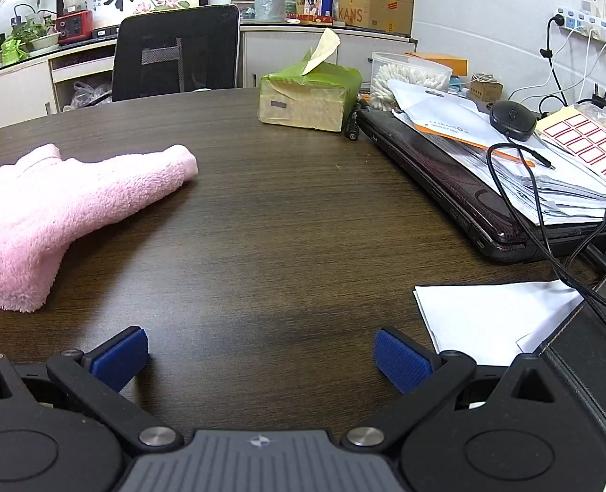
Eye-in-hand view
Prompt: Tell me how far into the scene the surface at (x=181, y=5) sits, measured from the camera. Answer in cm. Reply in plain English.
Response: Along the camera's viewing axis, the surface at (x=181, y=5) is 146.3 centimeters out.

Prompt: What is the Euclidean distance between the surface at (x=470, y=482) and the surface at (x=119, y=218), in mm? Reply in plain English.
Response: The vector from the surface at (x=470, y=482) to the surface at (x=119, y=218) has a length of 214 millimeters.

